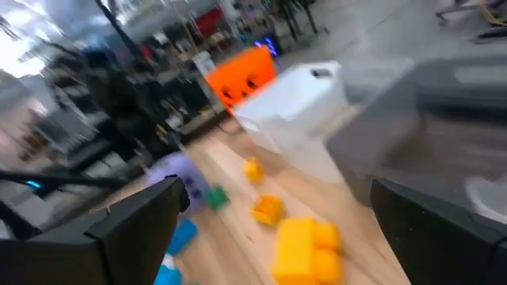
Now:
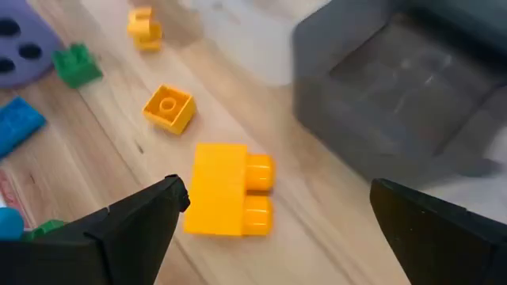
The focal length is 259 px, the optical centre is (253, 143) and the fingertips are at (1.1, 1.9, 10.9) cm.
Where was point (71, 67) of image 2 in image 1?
[213, 197]
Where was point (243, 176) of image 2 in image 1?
[311, 237]
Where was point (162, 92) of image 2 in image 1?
[261, 198]
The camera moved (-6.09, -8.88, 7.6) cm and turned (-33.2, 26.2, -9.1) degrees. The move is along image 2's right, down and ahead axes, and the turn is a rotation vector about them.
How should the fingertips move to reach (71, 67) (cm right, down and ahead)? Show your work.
Same point in image 1: (213, 197)
Lens distortion: small
Without the rotation = (213, 197) rotated by (33.2, -26.2, 9.1) degrees = (63, 12)
Disparity in y = 12 - 67 = -55 px
Pixels from centre = 12 - 143 = -131 px
Depth = (focal length * move down - pixels from centre * move ahead) / disparity = (259 * (-8.88) - (-131) * 7.6) / (-55) = (-2299.92 - (-995.6)) / (-55) = -1304.32 / (-55) = 23.7 cm
Right of the camera ≈ -16.9 cm
Down from the camera ≈ -7.0 cm
Offset = (right, down, depth) - fingertips = (-16.9, -7.0, 23.7) - (1.1, 1.9, 10.9) = (-18.0, -8.9, 12.8) cm
Between the fingers? no
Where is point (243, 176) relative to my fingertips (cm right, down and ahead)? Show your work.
Same point in image 1: (311, 237)
Lens distortion: small
Without the rotation = (311, 237) rotated by (33.2, -26.2, 9.1) degrees = (184, 78)
Disparity in y = 78 - 176 = -98 px
Pixels from centre = 78 - 143 = -65 px
Depth = (focal length * move down - pixels from centre * move ahead) / disparity = (259 * (-8.88) - (-65) * 7.6) / (-98) = (-2299.92 - (-494)) / (-98) = -1805.92 / (-98) = 18.4 cm
Right of the camera = (x - centre x) * depth / focal length = (243 - 253) * 18.4 / 259 = -0.7 cm
Down from the camera = (y - centre y) * depth / focal length = (176 - 143) * 18.4 / 259 = 2.3 cm
Offset = (right, down, depth) - fingertips = (-0.7, 2.3, 18.4) - (1.1, 1.9, 10.9) = (-1.8, 0.4, 7.5) cm
Between the fingers? no
